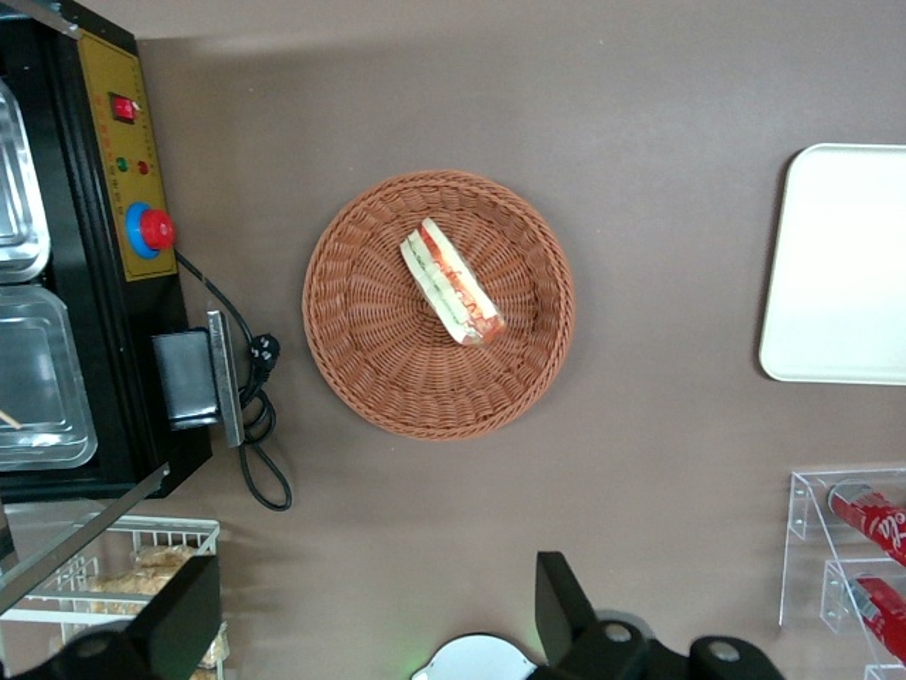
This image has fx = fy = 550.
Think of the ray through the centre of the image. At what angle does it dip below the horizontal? 79°.
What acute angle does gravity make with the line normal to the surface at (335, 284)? 47°.
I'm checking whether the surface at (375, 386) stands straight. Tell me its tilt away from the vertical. 48°.
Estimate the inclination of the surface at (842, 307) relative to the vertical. 90°.
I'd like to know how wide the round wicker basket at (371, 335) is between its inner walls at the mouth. 271 mm.
